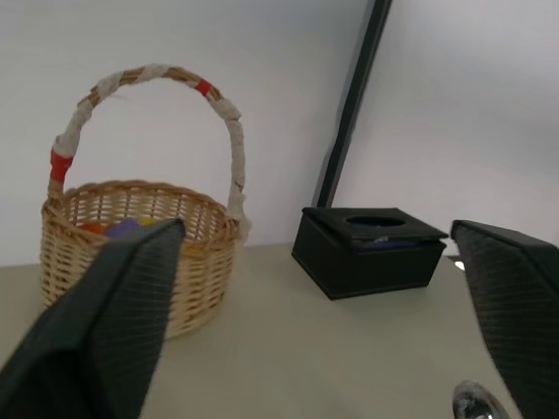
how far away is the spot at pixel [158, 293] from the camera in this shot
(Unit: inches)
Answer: The spot at pixel [158, 293] sits about 3.3 inches away.
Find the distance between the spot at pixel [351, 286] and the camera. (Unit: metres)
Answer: About 0.560 metres from the camera.
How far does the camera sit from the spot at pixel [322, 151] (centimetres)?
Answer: That's 91.4 centimetres.
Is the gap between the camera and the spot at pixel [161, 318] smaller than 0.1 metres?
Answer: Yes
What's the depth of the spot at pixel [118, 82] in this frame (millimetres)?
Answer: Around 362 millimetres.
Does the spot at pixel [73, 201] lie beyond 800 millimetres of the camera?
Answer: No
